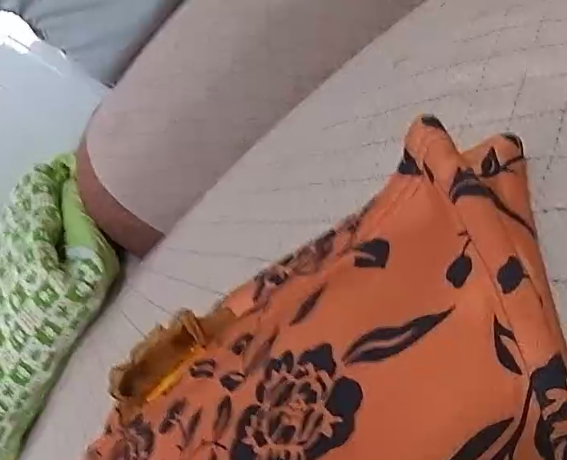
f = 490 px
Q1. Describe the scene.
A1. An orange fabric item with black flowers and leaves lies on a beige, stitched surface that looks like a sofa. A green and white patterned fabric item is at the left, beside a rounded, padded part in a similar beige. Something smooth and grey is visible in the top left corner.

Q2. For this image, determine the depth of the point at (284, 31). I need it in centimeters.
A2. roughly 59.5 cm

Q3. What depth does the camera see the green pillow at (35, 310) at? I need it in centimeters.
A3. roughly 71.5 cm

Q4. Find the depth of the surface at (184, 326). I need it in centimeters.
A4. roughly 35.6 cm

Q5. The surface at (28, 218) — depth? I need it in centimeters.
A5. roughly 79.9 cm

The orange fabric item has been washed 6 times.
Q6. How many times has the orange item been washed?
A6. 6 times

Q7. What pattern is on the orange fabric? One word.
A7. Floral

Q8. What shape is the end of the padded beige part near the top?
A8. It is rounded.

